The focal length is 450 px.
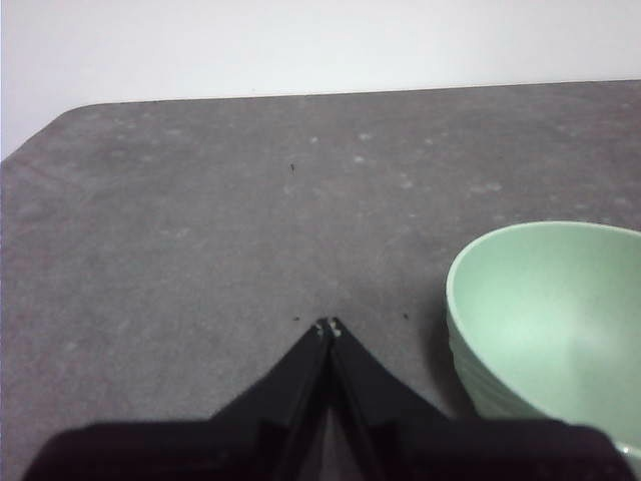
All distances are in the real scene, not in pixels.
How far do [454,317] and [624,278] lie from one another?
5.00 inches

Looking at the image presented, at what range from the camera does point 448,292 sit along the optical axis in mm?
215

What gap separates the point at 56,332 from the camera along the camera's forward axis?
302 mm

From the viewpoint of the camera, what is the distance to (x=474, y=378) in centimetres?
19.1

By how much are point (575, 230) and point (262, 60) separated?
0.602 meters

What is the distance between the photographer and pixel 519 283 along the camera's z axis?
26.8 cm

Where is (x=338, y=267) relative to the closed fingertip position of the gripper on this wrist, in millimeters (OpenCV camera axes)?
(8, -7, 222)

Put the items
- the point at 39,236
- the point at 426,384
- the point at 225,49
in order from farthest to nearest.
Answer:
the point at 225,49
the point at 39,236
the point at 426,384

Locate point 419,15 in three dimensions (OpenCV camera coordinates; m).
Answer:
(0.142, -0.353, 0.714)

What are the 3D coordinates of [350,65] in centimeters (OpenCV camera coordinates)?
(3.6, -28.8, 74.7)

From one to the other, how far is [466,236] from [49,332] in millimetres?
319

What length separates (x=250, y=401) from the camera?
8.6cm

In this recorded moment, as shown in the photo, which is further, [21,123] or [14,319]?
[21,123]

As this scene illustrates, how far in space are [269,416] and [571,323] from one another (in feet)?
0.812

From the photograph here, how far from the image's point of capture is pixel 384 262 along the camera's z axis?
14.17 inches

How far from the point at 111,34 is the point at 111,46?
0.017m

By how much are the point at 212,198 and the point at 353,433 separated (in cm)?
39.5

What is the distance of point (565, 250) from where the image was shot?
0.265 meters

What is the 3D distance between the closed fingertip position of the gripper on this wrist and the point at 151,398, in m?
0.170

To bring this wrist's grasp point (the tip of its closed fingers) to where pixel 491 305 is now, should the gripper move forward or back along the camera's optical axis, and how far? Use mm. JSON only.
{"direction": "forward", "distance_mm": 126}

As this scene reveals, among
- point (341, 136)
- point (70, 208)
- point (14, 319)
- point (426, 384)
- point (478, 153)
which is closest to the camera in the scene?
point (426, 384)

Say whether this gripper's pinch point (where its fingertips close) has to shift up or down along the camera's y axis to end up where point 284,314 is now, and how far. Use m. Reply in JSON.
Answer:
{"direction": "down", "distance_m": 0.023}

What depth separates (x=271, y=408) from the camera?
0.083 metres

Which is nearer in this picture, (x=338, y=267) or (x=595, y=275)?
(x=595, y=275)

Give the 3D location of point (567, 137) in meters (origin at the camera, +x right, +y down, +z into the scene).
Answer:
(0.296, -0.129, 0.567)

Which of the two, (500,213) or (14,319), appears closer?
(14,319)

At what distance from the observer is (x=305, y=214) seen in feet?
1.390
